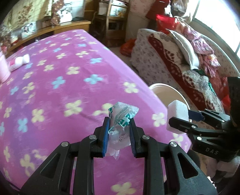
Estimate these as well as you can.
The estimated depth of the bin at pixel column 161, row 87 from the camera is 0.423m.
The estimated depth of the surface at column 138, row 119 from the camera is 0.189m.
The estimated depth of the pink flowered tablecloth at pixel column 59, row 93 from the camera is 0.184m.
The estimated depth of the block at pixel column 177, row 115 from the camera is 0.136m.
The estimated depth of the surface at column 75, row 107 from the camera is 0.174m.
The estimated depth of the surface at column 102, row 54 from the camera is 0.310m.
